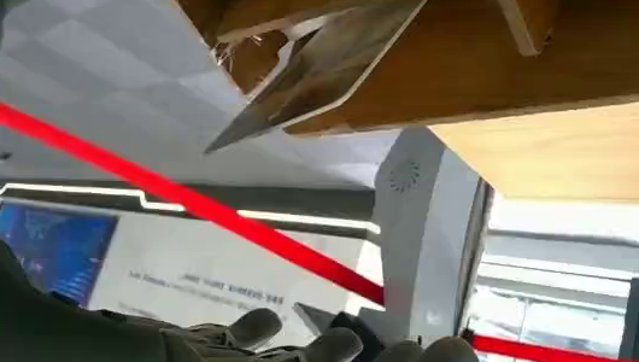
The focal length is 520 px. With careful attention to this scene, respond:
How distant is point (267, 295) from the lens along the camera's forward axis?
145.89 inches

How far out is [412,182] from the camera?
4.448 feet

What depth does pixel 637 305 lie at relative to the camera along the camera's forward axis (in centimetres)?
312.6

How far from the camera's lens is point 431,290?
4.194ft

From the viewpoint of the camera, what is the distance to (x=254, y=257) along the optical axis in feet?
12.926

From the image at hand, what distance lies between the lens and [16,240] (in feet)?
23.264

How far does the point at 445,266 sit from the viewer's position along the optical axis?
4.389ft

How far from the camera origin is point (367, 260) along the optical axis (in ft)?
10.898

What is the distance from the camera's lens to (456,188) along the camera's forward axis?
4.555ft

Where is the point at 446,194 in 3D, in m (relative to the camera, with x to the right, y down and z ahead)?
(0.332, 0.038, 1.355)

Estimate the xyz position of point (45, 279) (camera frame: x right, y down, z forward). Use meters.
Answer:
(-3.202, 1.154, 6.073)
